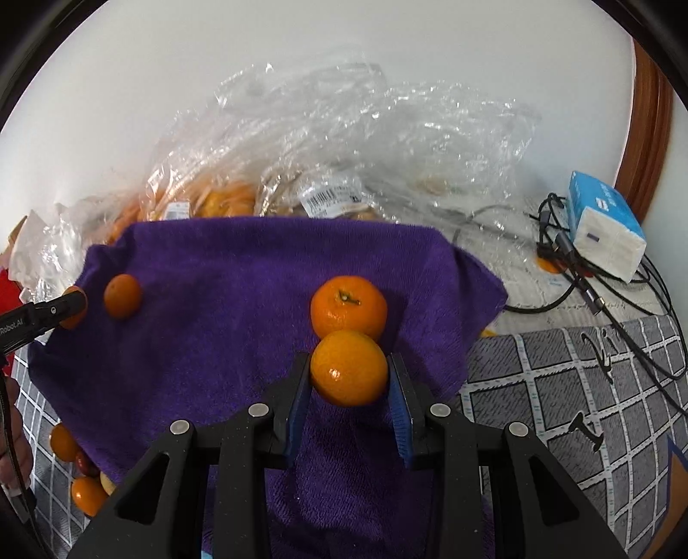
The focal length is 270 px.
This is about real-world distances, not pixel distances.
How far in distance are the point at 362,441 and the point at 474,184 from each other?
0.241 metres

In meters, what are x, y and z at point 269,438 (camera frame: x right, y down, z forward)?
(-0.023, 0.043, 0.067)

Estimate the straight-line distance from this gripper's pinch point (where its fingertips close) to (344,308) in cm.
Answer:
2.9

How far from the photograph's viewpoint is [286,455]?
0.062m

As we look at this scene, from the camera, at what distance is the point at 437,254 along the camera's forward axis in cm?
15.7

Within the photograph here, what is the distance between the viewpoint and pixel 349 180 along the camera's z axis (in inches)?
7.99

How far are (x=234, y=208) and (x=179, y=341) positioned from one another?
140mm

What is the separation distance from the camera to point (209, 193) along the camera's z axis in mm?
241

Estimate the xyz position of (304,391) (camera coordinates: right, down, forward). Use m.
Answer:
(-0.016, 0.036, 0.090)

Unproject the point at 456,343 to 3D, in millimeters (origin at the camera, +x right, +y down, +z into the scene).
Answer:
(50, 24, 115)

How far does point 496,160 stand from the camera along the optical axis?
205 mm

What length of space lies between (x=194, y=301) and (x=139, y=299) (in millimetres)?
62

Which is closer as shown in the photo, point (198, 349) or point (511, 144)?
point (198, 349)

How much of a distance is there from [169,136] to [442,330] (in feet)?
1.110

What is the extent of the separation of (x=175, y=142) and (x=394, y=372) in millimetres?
330

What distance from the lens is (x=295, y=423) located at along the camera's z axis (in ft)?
0.242

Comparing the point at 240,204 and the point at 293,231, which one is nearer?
the point at 293,231

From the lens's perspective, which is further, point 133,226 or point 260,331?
point 133,226

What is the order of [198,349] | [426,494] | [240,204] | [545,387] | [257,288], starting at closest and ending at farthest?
[426,494]
[545,387]
[198,349]
[257,288]
[240,204]

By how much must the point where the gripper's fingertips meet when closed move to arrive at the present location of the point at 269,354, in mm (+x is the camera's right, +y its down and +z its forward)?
(-49, 1, 22)

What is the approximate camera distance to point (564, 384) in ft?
0.377

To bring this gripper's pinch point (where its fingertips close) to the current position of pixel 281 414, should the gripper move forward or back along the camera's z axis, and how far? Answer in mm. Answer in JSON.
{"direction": "back", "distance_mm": 55}

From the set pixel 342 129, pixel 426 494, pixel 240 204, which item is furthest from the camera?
pixel 240 204

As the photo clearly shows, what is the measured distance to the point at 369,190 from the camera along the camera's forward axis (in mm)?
203

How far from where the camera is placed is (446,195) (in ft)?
0.761

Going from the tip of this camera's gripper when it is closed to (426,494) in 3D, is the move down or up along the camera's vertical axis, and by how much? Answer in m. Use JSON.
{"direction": "down", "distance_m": 0.055}

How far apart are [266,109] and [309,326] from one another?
23.8 cm
